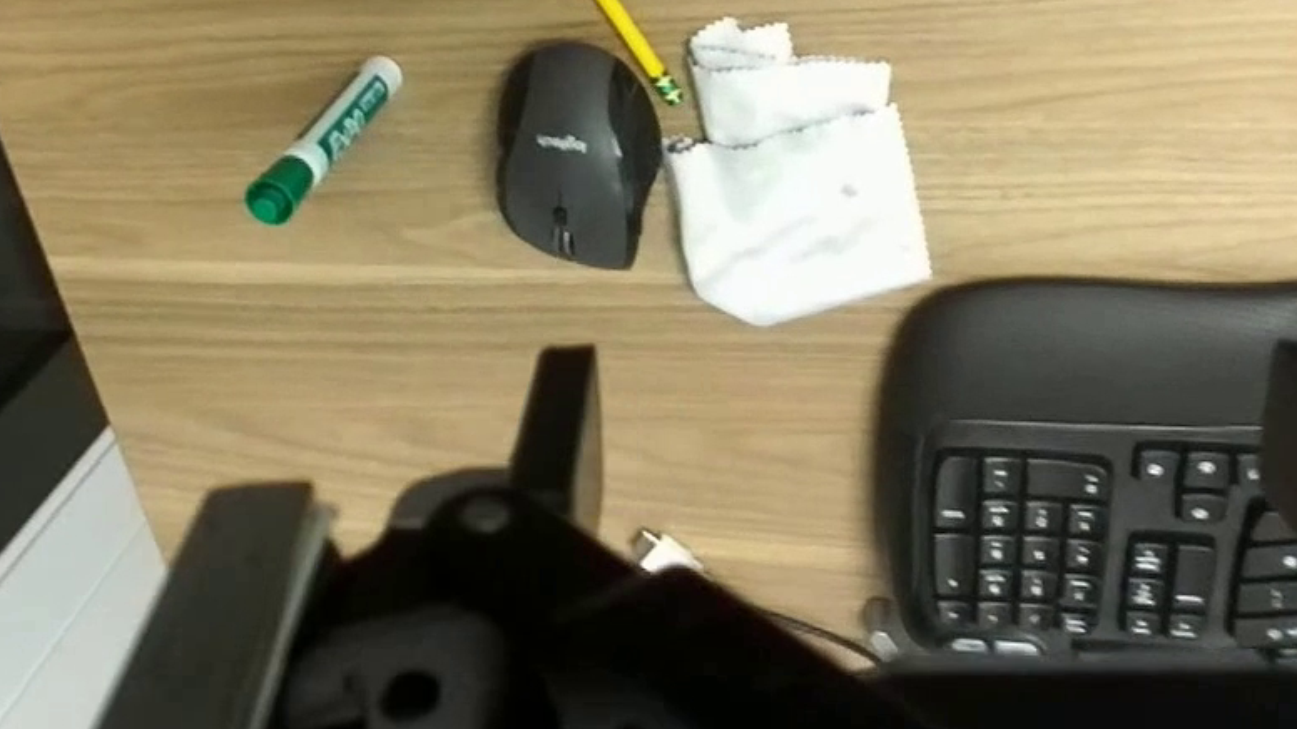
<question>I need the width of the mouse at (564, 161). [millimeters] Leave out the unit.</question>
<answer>67</answer>
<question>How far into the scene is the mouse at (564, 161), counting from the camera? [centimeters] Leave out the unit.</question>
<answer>49.0</answer>
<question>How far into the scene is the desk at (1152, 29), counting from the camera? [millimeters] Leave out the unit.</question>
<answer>469</answer>
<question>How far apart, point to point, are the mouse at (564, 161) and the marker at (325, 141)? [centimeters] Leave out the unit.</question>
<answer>9.1</answer>
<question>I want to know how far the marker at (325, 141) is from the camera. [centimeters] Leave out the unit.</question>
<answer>45.7</answer>
